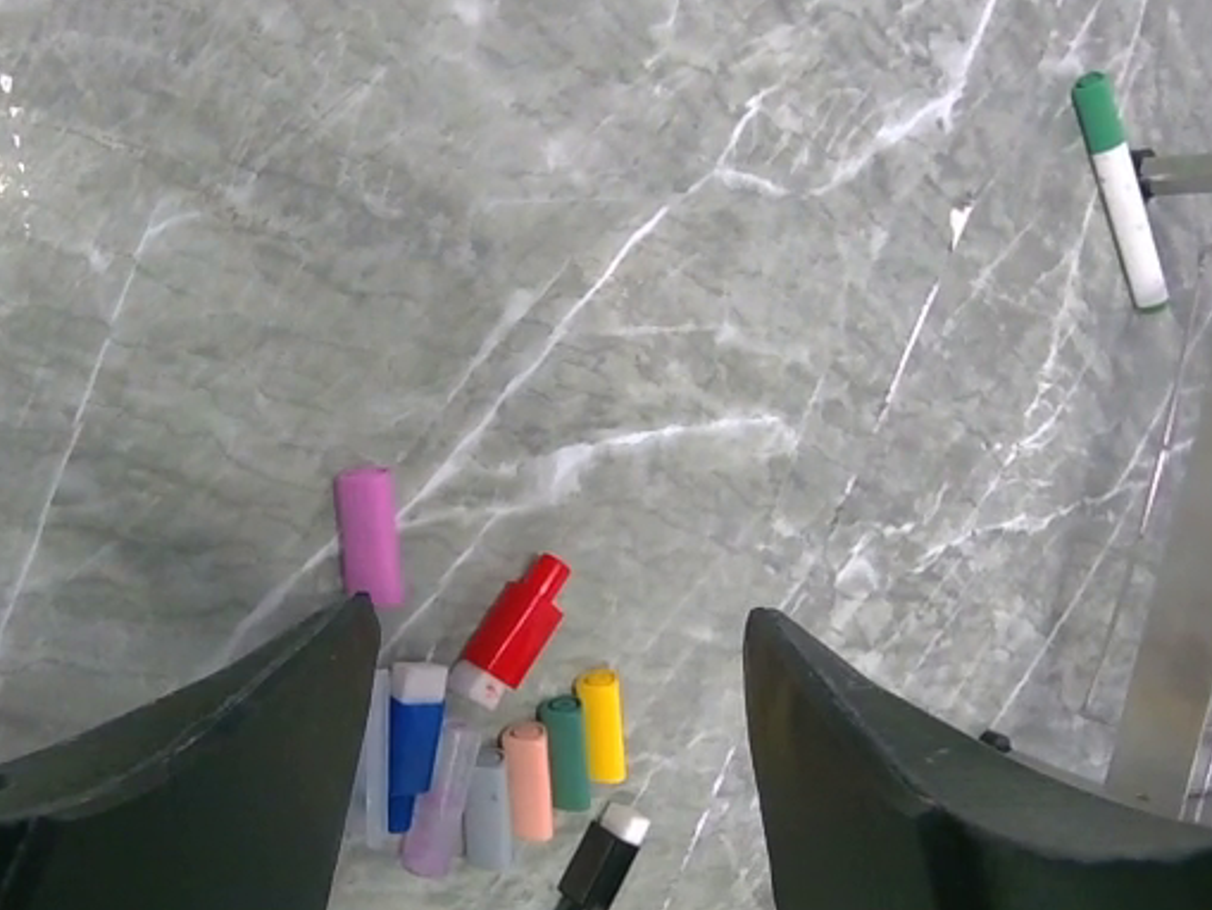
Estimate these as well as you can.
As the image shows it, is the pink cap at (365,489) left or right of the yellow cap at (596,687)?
left
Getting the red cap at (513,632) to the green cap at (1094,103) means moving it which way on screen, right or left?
right
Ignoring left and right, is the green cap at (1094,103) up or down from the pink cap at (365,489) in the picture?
up
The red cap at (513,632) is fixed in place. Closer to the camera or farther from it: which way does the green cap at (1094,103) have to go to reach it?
closer
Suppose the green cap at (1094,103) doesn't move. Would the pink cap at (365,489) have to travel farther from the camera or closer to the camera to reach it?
farther
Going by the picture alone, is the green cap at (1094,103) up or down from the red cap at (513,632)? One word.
up
